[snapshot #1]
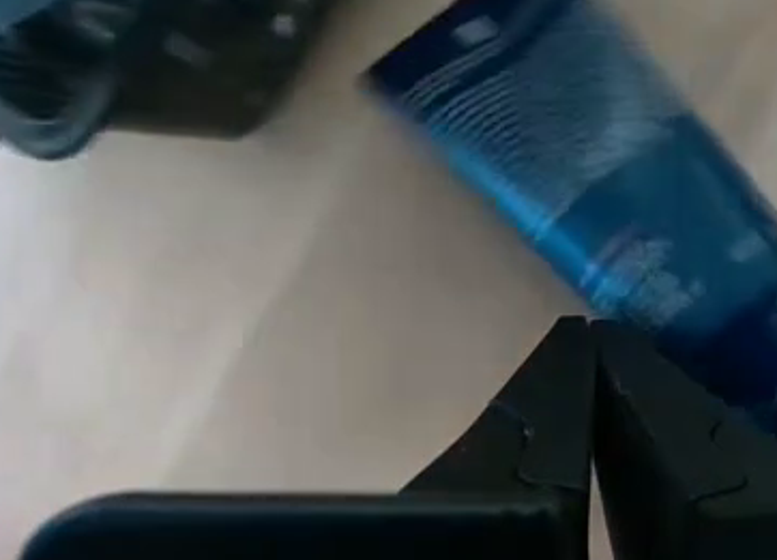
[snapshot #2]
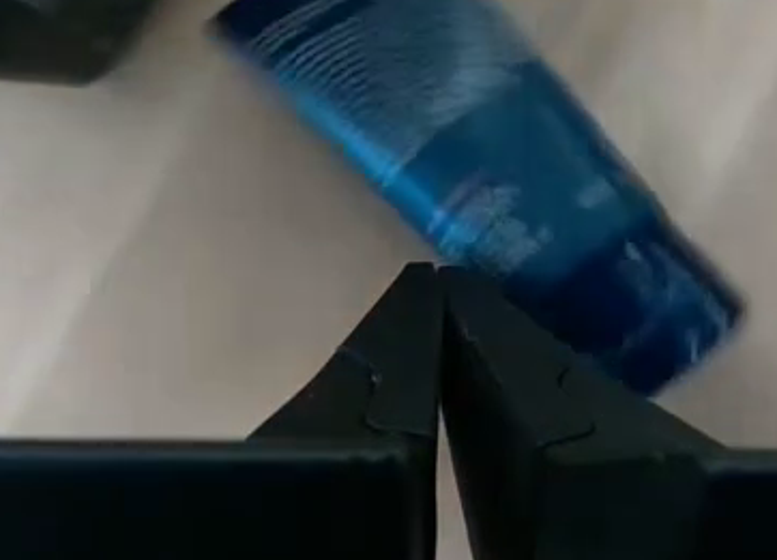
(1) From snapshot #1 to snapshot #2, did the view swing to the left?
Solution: no
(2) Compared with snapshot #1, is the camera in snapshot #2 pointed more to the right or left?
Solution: right
